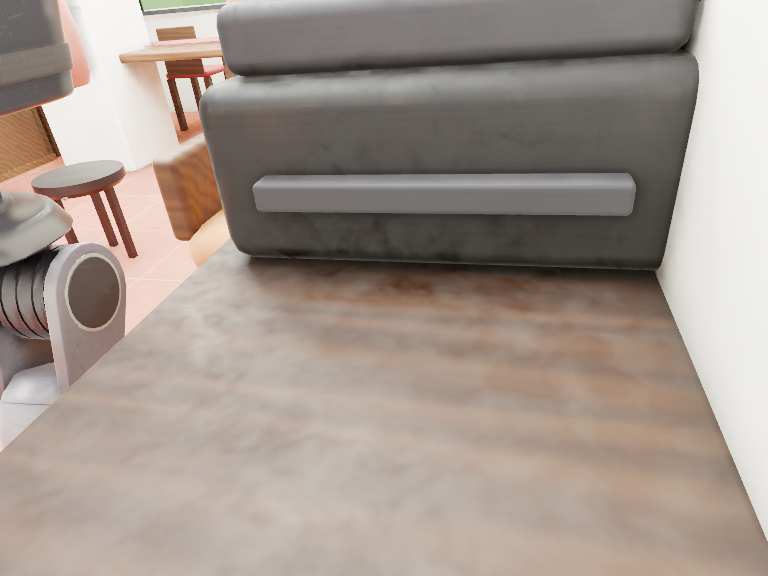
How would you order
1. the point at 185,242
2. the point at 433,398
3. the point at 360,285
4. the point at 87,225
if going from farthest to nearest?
1. the point at 87,225
2. the point at 185,242
3. the point at 360,285
4. the point at 433,398

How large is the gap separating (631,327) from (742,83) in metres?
0.20

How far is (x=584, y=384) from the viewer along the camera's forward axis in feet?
1.31

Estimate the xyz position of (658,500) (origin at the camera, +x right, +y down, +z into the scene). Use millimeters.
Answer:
(162, 125, 309)

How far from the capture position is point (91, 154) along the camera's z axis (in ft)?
12.42

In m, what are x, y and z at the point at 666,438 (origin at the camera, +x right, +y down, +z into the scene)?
(0.188, 0.100, 0.348)

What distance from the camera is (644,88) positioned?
43.5 cm

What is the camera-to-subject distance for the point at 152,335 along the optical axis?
0.51 m

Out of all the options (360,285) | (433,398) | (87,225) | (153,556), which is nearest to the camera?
(153,556)

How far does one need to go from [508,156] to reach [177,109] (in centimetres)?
490.9

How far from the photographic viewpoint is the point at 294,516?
0.32 meters

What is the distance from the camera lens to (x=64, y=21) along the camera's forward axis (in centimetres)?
202.8

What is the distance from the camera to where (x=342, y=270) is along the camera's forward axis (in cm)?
58.9

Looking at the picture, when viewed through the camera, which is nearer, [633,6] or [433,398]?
[433,398]

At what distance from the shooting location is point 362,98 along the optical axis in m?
0.49

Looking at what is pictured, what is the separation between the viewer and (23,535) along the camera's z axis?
32.6 centimetres

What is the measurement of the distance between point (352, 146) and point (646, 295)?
1.033 feet

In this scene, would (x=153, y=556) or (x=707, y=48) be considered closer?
(x=153, y=556)

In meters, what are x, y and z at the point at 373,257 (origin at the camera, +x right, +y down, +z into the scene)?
(-0.012, -0.034, 0.580)

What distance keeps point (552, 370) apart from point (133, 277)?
7.572 feet

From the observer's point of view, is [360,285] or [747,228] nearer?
[747,228]

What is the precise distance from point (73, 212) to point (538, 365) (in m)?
3.43

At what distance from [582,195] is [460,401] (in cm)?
21.2
